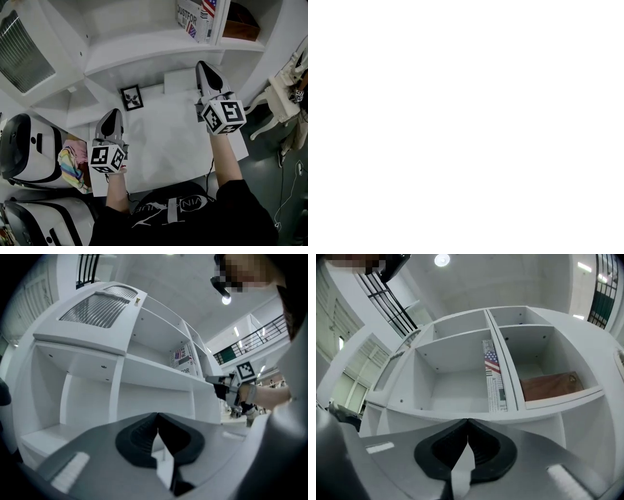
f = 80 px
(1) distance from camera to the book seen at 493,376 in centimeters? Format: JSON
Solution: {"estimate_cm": 21}
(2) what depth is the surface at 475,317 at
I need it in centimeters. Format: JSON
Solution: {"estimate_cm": 51}
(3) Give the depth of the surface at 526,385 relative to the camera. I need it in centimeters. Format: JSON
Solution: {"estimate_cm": 18}
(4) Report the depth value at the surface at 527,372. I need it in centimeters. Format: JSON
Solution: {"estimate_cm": 42}
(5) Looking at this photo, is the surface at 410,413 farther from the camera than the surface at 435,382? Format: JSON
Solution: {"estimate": false}
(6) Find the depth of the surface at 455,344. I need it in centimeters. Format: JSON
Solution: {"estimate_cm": 37}
